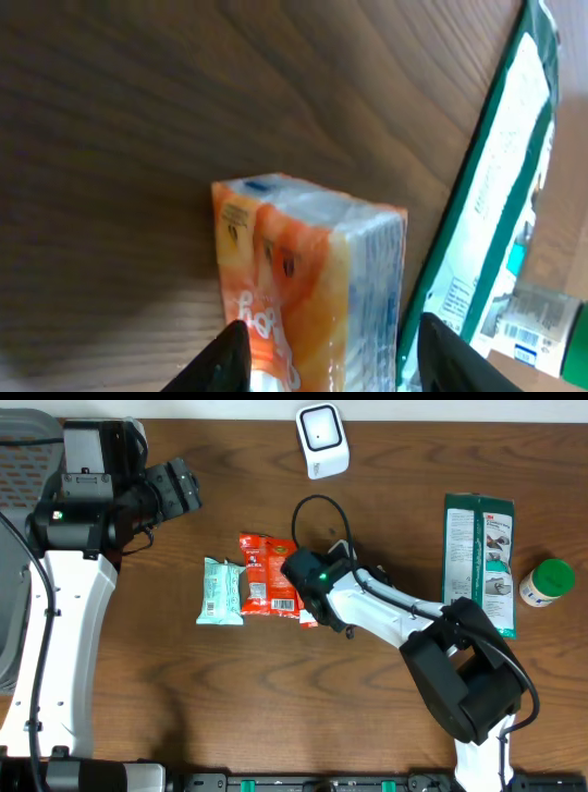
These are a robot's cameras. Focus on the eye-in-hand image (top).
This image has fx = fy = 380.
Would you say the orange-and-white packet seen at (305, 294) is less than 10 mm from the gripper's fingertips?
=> No.
